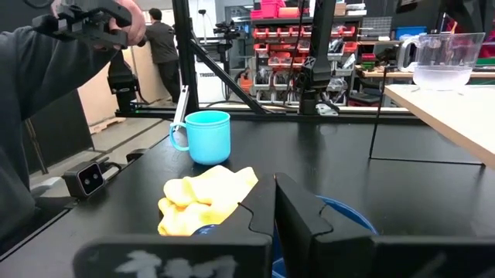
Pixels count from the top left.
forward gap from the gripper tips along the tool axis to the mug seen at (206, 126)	346 millimetres
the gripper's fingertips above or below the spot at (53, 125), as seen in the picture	below
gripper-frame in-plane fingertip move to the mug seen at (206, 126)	left 89 millimetres and down 83 millimetres
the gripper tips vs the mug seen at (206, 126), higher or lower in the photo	lower
